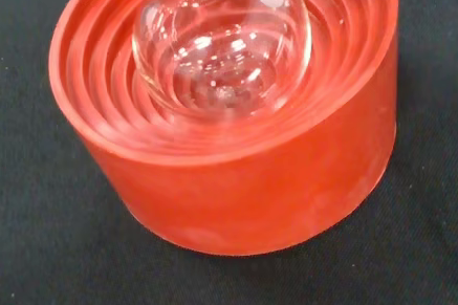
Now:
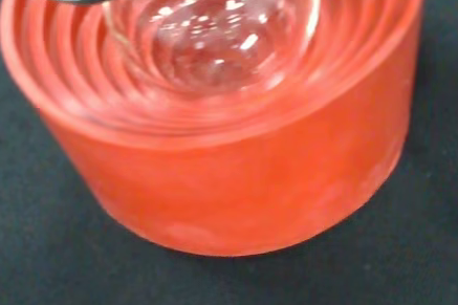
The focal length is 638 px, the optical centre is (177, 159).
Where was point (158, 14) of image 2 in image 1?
[177, 54]
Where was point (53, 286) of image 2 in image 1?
[89, 280]
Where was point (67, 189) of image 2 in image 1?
[101, 198]
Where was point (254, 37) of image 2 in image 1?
[258, 70]
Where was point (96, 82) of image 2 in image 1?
[126, 109]
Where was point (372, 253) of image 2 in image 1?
[358, 254]
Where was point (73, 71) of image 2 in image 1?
[106, 101]
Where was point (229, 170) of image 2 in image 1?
[229, 183]
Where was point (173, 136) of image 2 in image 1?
[184, 155]
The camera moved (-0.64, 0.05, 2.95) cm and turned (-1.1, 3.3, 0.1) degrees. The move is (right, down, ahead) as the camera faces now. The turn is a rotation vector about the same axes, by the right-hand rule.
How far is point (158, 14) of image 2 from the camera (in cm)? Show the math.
In image 1: (177, 54)
Lens distortion: small
Without the rotation = (177, 54) rotated by (1.1, -3.3, -0.1) degrees = (140, 41)
Shift in y = 41 - 14 = 27 px
Pixels from centre = 41 - 159 = -118 px
Depth = (focal length * move down - pixels from centre * move ahead) / shift = (638 * 0.05 - (-118) * 2.95) / 27 = (31.9 - (-348.1)) / 27 = 380 / 27 = 14.1 cm
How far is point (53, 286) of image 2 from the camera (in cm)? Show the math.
In image 1: (89, 280)
Lens distortion: small
Without the rotation = (89, 280) rotated by (1.1, -3.3, -0.1) degrees = (52, 269)
Shift in y = 269 - 286 = -17 px
Pixels from centre = 269 - 159 = 110 px
Depth = (focal length * move down - pixels from centre * move ahead) / shift = (638 * 0.05 - 110 * 2.95) / (-17) = (31.9 - 324.5) / (-17) = -292.6 / (-17) = 17.2 cm
